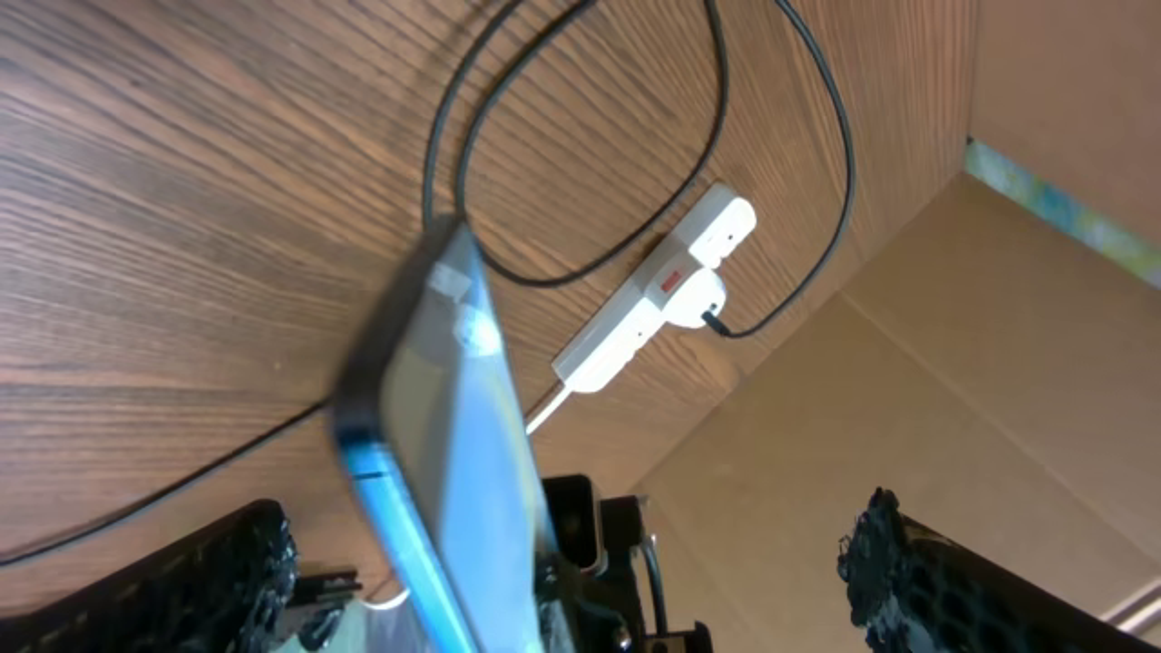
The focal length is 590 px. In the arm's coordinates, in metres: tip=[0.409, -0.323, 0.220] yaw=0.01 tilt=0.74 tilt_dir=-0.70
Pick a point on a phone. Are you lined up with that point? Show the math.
Phone: pixel (432, 445)
Spot straight below the gripper: (477, 389)
Offset right in the image ~ -0.013 m
Offset up in the image ~ 0.013 m, ignoring height (the point only appears below the landing spot because of the viewpoint)
Image right, in the arm's axes = (cos(yaw), sin(yaw)) = (cos(0.01), sin(0.01)) = (1.000, 0.010)
Image up, in the arm's axes = (-sin(yaw), cos(yaw)) = (-0.010, 1.000)
Move = offset right * image right + offset up * image up = -0.013 * (1.000, 0.010) + 0.013 * (-0.010, 1.000) = (-0.013, 0.013) m
Target = tip + move = (0.409, -0.323) + (-0.013, 0.013) = (0.396, -0.310) m
Distance to move = sqrt((-0.013)**2 + 0.013**2) = 0.018 m
Lined up (within 0.02 m)? 0.018 < 0.02, so yes
